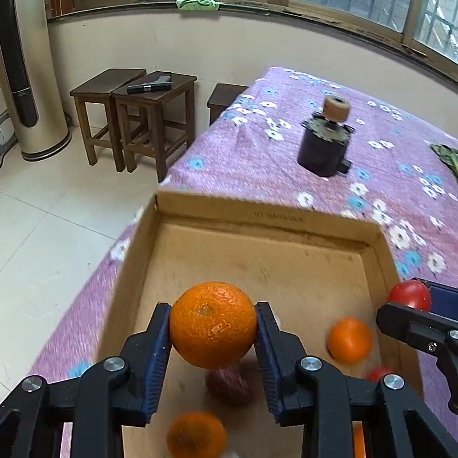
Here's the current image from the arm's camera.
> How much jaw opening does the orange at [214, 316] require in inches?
1.3 in wide.
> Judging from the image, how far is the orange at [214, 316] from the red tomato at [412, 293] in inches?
Somewhere around 4.4 in.
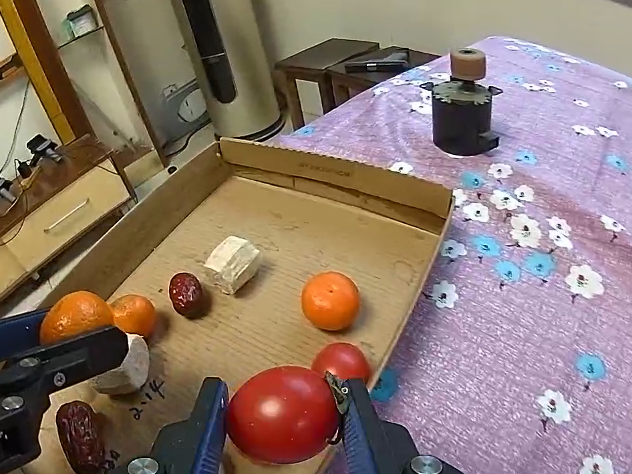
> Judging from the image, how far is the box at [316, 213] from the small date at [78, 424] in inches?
Somewhere around 8.7 in.
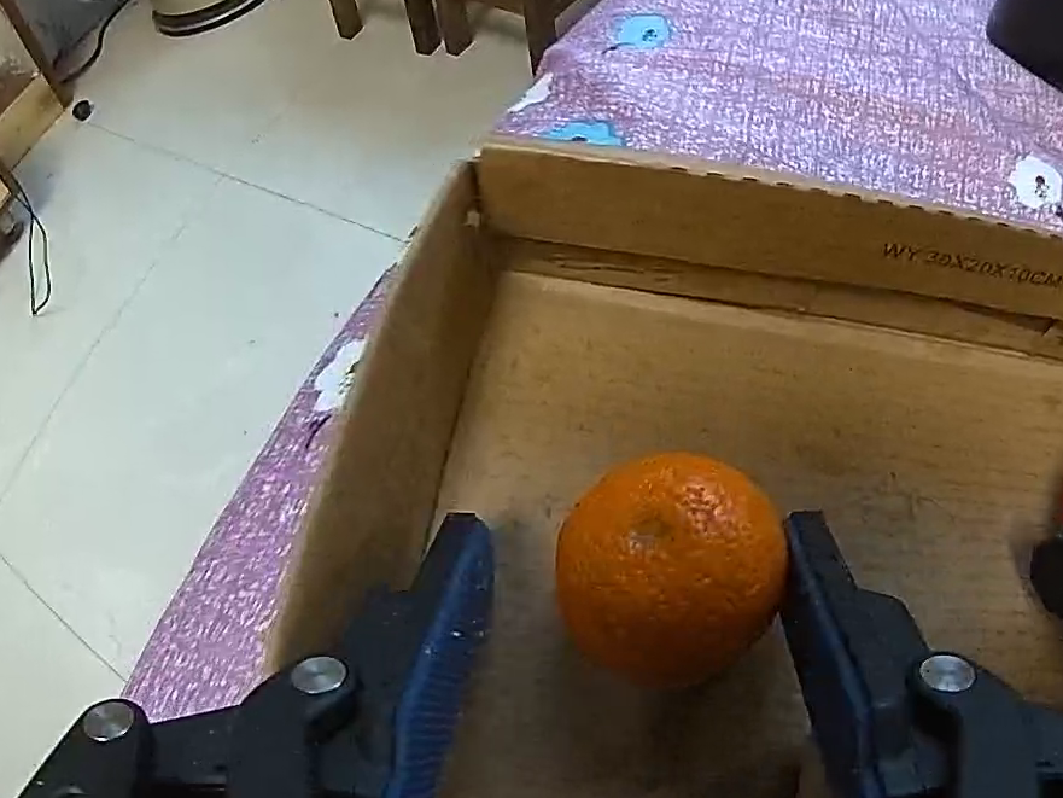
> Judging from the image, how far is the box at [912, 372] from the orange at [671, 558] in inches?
Somewhere around 3.2 in.
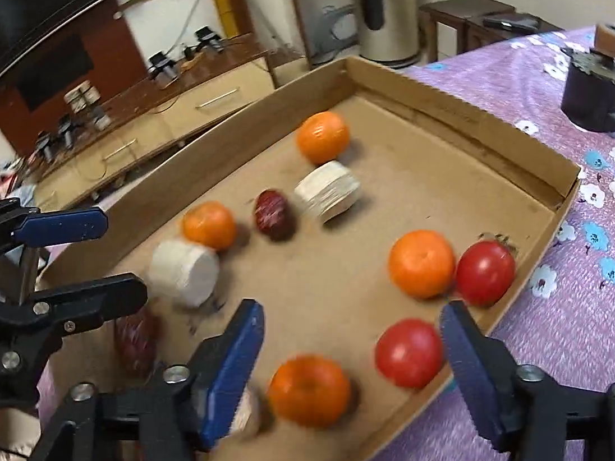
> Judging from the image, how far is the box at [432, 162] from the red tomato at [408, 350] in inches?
Somewhere around 5.4 in.
